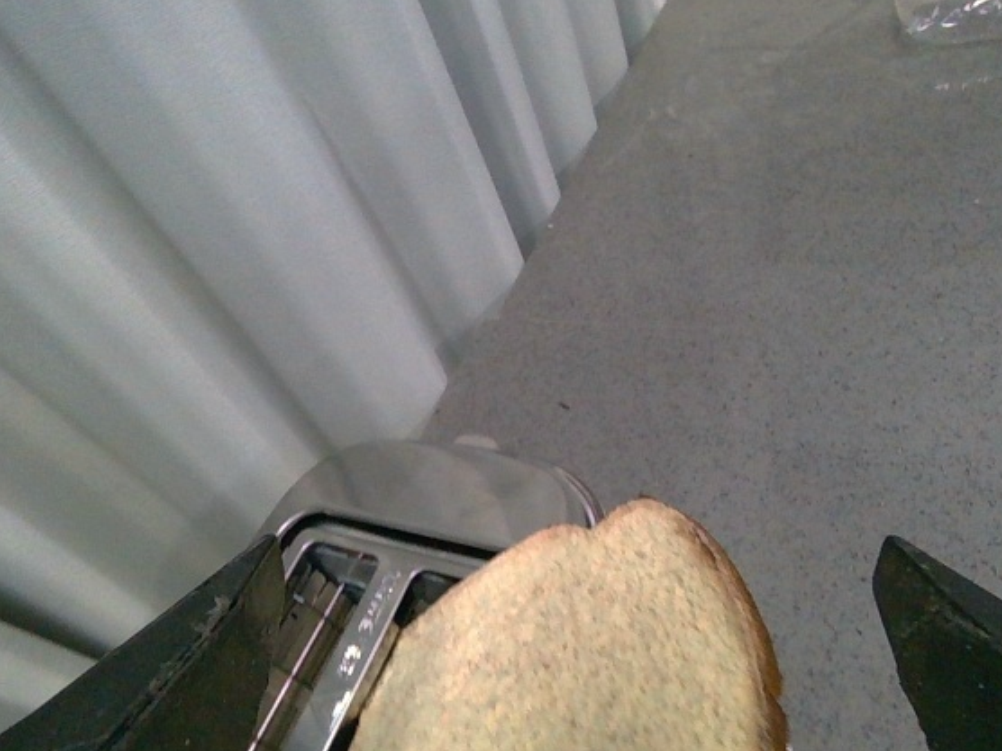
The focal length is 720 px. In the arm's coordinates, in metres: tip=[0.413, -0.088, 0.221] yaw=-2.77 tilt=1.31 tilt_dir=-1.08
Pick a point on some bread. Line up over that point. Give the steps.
Bread: pixel (568, 681)
Going straight down, the gripper lands at: (679, 723)
Gap right in the image ≈ -0.025 m
Gap up in the image ≈ 0.015 m
Image right, in the arm's axes = (cos(yaw), sin(yaw)) = (cos(-2.77), sin(-2.77)) = (-0.932, -0.363)
Image up, in the arm's axes = (-sin(yaw), cos(yaw)) = (0.363, -0.932)
Move = gap right × image right + gap up × image up = -0.025 × (-0.932, -0.363) + 0.015 × (0.363, -0.932) = (0.029, -0.005) m
Goal = tip + move = (0.413, -0.088) + (0.029, -0.005) = (0.442, -0.093) m
Length of the move = √(0.029² + (-0.005)²) = 0.029 m
Lined up before the move (within 0.02 m)? 0.029 ≥ 0.02, so no
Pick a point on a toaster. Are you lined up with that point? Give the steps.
Toaster: pixel (406, 559)
Going straight down, the gripper lands at: (679, 723)
Gap right in the image ≈ -0.102 m
Gap up in the image ≈ 0.089 m
Image right, in the arm's axes = (cos(yaw), sin(yaw)) = (cos(-2.77), sin(-2.77)) = (-0.932, -0.363)
Image up, in the arm's axes = (-sin(yaw), cos(yaw)) = (0.363, -0.932)
Move = gap right × image right + gap up × image up = -0.102 × (-0.932, -0.363) + 0.089 × (0.363, -0.932) = (0.127, -0.046) m
Goal = tip + move = (0.413, -0.088) + (0.127, -0.046) = (0.540, -0.134) m
Length of the move = √(0.127² + (-0.046)²) = 0.135 m
Lined up (within 0.02 m)? 0.135 ≥ 0.02, so no
